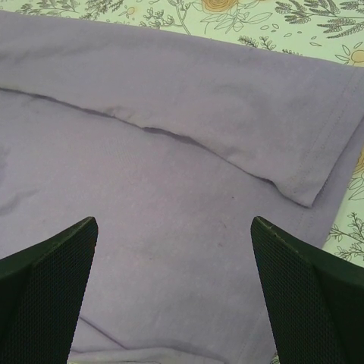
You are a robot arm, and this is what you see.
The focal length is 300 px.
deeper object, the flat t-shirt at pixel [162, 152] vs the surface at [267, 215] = flat t-shirt at pixel [162, 152]
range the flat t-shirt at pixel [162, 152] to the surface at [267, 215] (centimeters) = 10.4
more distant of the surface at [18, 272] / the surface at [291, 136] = surface at [291, 136]
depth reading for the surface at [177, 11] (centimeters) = 28.9
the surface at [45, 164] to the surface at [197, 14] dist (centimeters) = 21.0
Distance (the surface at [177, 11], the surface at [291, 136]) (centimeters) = 17.1
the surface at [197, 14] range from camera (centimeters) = 28.0
